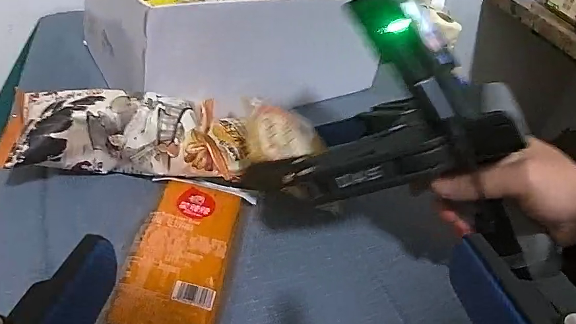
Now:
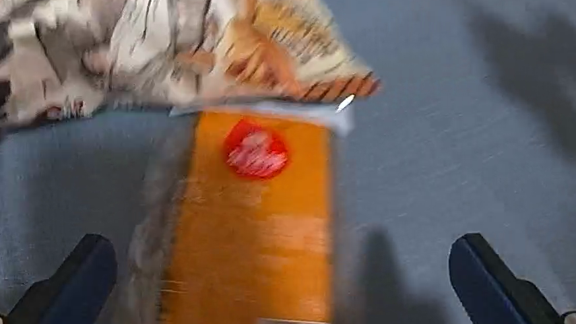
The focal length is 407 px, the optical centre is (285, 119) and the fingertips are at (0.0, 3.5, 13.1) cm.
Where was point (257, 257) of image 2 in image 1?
[184, 253]
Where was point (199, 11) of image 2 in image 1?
[174, 122]
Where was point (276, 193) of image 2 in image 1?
[202, 225]
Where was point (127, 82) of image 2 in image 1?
[130, 155]
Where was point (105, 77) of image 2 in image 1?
[118, 150]
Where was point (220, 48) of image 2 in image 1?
[182, 144]
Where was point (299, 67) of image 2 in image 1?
[232, 162]
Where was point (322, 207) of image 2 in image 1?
[226, 236]
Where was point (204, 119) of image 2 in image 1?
[170, 183]
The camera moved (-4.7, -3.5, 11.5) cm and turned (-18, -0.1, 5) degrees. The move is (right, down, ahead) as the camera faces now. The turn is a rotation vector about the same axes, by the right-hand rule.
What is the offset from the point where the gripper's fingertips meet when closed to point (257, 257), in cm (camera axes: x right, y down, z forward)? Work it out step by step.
Match in image 1: (184, 253)
Lens distortion: small
Without the rotation = (184, 253) rotated by (18, 0.1, -5) degrees = (196, 128)
Parallax in y = 128 − 257 = -129 px
Pixels from centre = 128 − 119 = 9 px
Depth = (focal length × move down − pixels from centre × move ahead) ÷ parallax = (407 × (-3.5) − 9 × 11.5) ÷ (-129) = (-1424.5 − 103.5) ÷ (-129) = -1528 ÷ (-129) = 11.8 cm
Right of the camera ≈ -0.9 cm
Down from the camera ≈ 4.2 cm
From the fingertips = (right, down, depth) − fingertips = (-0.9, 4.2, 11.8) − (0.0, 3.5, 13.1) = (-0.9, 0.7, -1.3) cm
Between the fingers? yes
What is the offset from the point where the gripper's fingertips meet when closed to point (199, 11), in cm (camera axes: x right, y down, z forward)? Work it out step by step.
Match in image 1: (174, 122)
Lens distortion: too large to triangulate
Depth ≈ 14.3 cm
Right of the camera ≈ -3.2 cm
Down from the camera ≈ -3.9 cm
From the fingertips = (right, down, depth) − fingertips = (-3.2, -3.9, 14.3) − (0.0, 3.5, 13.1) = (-3.2, -7.4, 1.2) cm
Between the fingers? no
